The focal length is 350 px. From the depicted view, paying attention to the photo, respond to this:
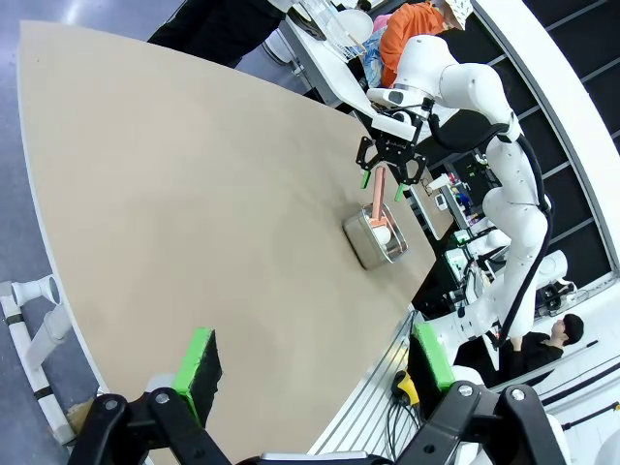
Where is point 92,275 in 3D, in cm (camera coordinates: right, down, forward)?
(-17.8, 3.1, 25.1)

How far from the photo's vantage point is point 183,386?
104 millimetres

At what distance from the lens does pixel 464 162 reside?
184.37 inches

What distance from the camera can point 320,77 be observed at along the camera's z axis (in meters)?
1.334

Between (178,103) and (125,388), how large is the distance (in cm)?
37.5

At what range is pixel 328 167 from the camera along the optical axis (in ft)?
2.558

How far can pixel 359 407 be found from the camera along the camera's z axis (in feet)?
2.301

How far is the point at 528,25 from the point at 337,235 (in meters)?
4.603

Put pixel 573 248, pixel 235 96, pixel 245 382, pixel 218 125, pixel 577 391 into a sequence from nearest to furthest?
1. pixel 245 382
2. pixel 218 125
3. pixel 235 96
4. pixel 577 391
5. pixel 573 248

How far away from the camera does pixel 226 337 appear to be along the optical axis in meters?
0.337

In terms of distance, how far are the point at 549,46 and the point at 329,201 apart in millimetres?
4492

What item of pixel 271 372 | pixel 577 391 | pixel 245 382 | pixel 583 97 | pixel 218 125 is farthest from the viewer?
pixel 583 97

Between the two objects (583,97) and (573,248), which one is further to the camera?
(573,248)

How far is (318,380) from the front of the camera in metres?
0.416

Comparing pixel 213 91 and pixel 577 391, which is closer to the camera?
pixel 213 91

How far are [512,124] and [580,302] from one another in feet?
15.127

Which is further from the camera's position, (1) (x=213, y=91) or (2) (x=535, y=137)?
(2) (x=535, y=137)

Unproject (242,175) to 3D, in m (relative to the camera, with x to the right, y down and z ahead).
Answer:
(-0.095, -0.089, 0.492)

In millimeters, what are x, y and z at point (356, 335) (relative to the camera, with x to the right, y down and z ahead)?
(74, 154, 537)

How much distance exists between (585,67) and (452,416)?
4.962 meters

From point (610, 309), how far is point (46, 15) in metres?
5.653

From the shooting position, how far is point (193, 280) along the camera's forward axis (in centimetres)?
33.8

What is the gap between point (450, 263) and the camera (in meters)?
2.044
